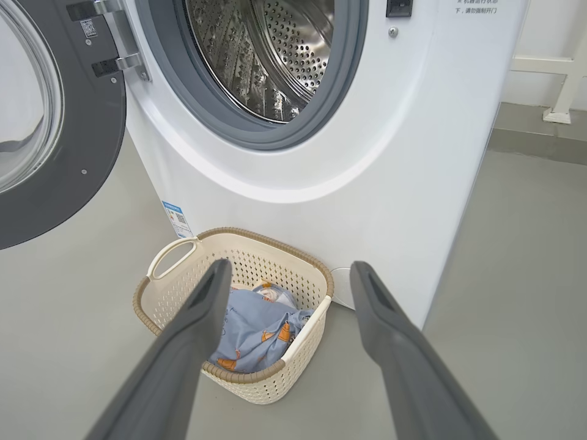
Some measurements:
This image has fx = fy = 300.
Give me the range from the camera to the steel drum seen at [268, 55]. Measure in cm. 55.2 cm.
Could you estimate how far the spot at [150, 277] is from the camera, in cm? 47.4 cm.
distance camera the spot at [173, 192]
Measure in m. 0.611 m.
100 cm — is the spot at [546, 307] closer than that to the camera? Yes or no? Yes.
